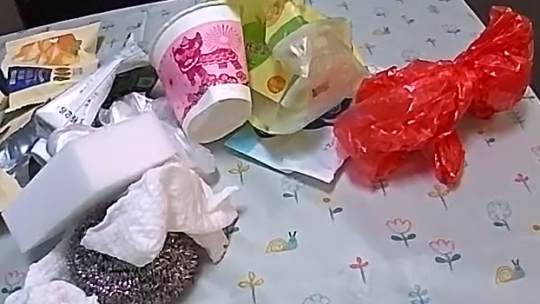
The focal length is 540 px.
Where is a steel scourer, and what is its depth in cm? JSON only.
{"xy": [141, 277], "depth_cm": 28.6}
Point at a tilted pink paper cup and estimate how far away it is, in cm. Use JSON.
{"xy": [206, 73], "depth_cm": 35.8}
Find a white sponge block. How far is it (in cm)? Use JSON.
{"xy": [97, 181], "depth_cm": 26.3}
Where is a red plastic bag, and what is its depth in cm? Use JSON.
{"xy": [444, 103], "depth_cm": 32.9}
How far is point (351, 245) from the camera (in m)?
0.324
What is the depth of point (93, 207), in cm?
27.4
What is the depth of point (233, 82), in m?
0.357
